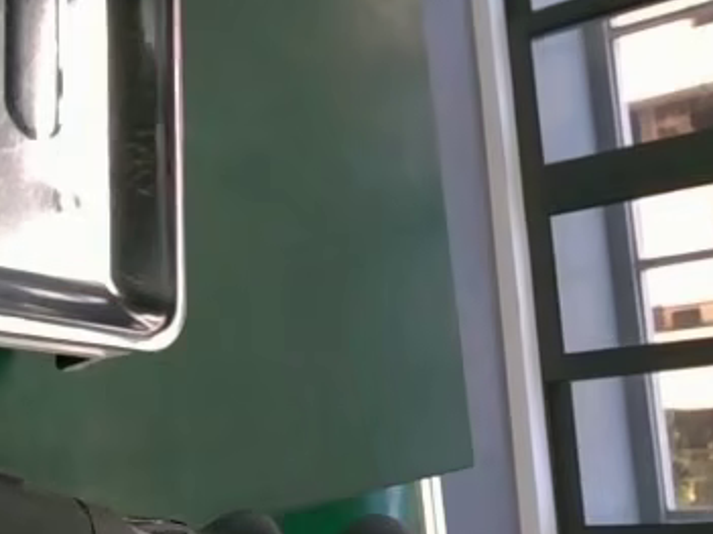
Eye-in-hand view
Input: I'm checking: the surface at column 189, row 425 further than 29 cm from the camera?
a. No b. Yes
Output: b. Yes
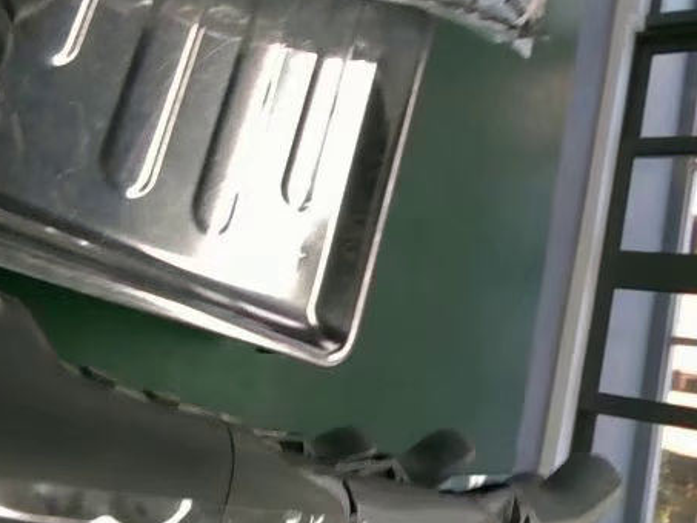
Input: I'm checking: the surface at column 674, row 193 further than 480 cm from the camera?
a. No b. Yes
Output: a. No
